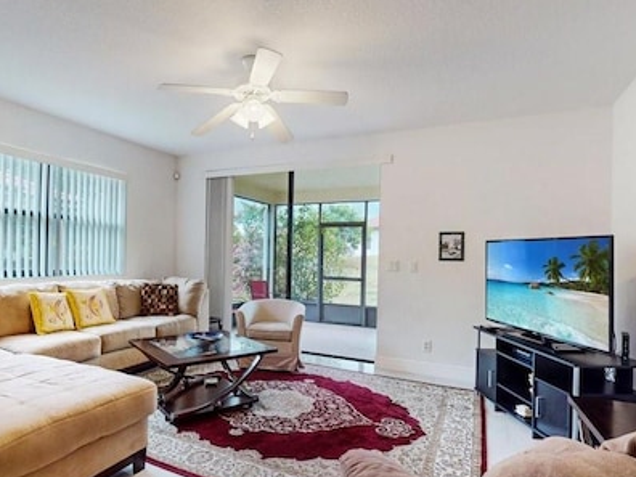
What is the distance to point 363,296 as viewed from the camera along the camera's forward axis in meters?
7.61

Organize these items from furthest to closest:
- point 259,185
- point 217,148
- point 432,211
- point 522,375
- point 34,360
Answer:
point 259,185 → point 217,148 → point 432,211 → point 522,375 → point 34,360

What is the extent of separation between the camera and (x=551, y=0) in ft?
7.65

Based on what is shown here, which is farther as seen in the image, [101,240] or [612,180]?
[101,240]

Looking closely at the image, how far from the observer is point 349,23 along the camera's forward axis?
2.48 m

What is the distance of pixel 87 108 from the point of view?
3.81 m

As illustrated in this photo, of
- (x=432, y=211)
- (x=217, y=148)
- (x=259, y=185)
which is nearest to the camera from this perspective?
(x=432, y=211)

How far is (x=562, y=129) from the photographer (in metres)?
4.06

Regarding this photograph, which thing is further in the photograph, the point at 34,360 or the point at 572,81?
the point at 572,81

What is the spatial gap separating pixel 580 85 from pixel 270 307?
134 inches

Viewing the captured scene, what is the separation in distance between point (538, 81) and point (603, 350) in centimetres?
201

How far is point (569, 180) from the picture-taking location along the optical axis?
403 centimetres

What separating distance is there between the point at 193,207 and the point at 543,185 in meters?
4.10

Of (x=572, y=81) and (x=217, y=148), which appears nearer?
(x=572, y=81)

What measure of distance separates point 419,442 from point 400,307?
6.39 ft

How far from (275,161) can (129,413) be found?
3619mm

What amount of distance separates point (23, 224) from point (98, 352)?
1.57 meters

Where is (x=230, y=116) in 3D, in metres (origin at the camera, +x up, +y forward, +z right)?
(0.90, 3.06, -0.66)

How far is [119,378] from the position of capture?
2.17 metres

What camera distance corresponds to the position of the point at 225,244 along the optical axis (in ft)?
18.4

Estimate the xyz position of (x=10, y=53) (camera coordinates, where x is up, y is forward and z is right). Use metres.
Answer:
(1.28, 2.74, -2.14)

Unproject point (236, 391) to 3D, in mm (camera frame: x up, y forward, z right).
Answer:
(-1232, 3255, -666)

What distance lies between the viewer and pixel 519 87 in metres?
3.51
